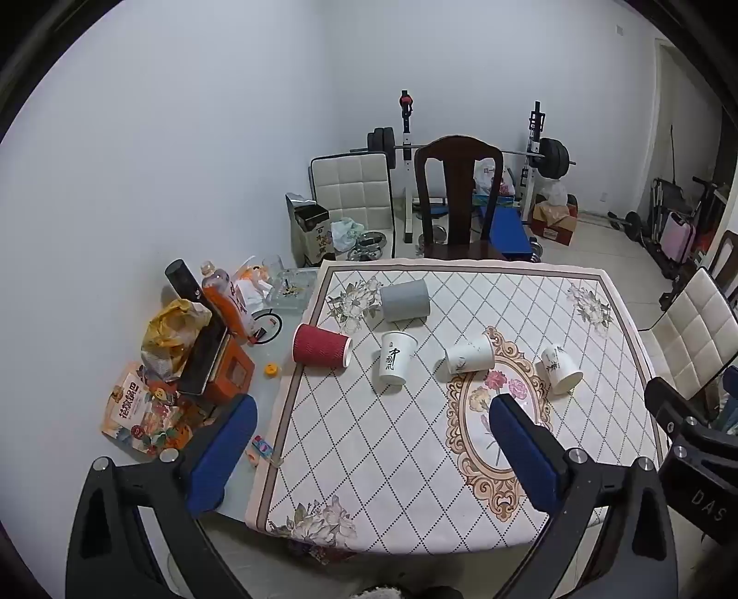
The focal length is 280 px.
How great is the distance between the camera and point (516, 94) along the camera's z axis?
147.7 centimetres

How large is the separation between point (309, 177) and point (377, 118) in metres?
1.01

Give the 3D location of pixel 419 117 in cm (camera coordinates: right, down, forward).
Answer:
(37.0, -149.9, 178.0)

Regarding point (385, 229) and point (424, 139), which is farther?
point (424, 139)

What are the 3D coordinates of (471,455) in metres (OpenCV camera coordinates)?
(0.175, 0.249, 0.425)

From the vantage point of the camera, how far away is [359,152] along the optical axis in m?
1.24

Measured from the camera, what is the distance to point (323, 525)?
0.37 metres

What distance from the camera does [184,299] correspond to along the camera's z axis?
0.50 m

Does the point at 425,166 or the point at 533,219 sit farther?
the point at 425,166

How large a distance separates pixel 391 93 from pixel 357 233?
130.2 centimetres

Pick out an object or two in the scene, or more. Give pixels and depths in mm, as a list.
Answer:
- red ribbed cup (321, 353): 540 mm
- grey cup (405, 301): 594 mm
- dark wooden chair (457, 198): 1188 mm
- barbell rack (536, 137): 1520 mm
- patterned tablecloth (369, 438): 472 mm

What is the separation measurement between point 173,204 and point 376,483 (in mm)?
719

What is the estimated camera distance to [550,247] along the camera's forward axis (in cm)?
185.6

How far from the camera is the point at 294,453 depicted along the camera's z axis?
18.28 inches

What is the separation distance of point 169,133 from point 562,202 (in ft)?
7.80

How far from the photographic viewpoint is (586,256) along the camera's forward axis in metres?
1.75

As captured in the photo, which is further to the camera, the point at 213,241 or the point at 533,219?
the point at 533,219
